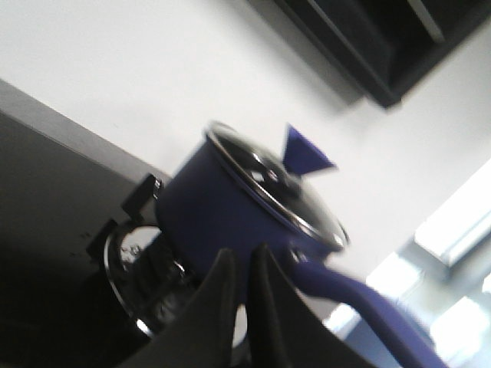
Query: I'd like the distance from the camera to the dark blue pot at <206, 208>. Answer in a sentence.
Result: The camera is 291 mm from the dark blue pot at <206, 208>.
